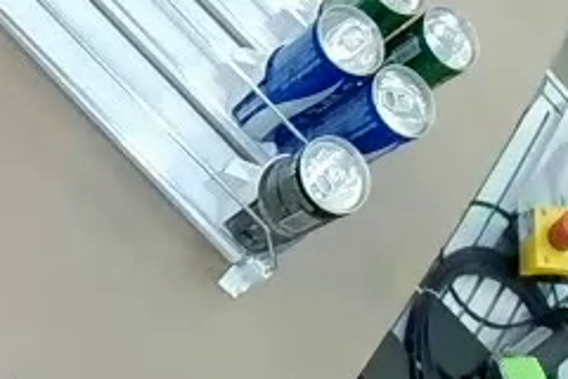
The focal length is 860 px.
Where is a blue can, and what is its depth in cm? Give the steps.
Pixel: (337, 53)
Opposite edges: (289, 43), (322, 98)
Size in pixels = sqrt((322 - 289)**2 + (98 - 43)**2) = 64 px
Actual size ~ 4.3 cm
Distance = focal length * actual size / size in pixels = 860 * 4.3 / 64 = 57.8 cm
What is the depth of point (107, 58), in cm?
63.5
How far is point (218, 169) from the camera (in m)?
0.645
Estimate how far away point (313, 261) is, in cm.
65.9
